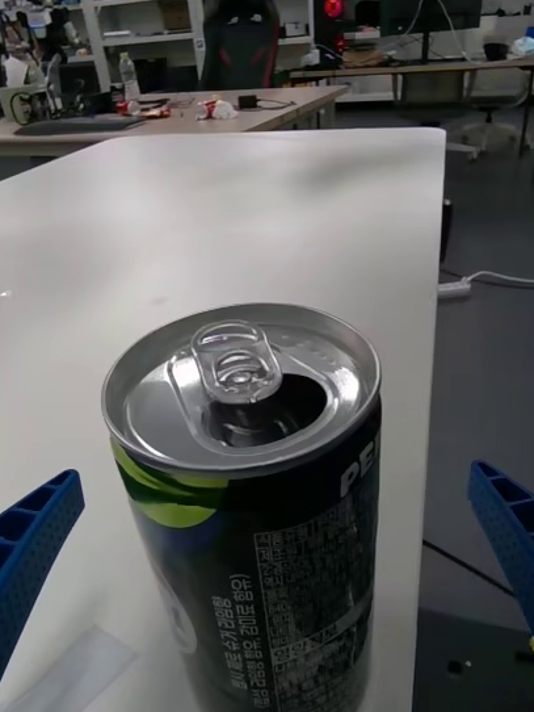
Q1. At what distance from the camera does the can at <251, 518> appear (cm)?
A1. 8.8 centimetres

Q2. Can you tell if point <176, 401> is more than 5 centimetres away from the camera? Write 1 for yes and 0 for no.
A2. 1

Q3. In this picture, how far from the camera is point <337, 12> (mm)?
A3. 3580 millimetres

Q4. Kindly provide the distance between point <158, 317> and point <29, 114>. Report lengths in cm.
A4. 207.3 centimetres

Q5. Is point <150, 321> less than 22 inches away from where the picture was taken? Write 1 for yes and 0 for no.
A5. 1

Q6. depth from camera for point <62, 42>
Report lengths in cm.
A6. 497.3 centimetres

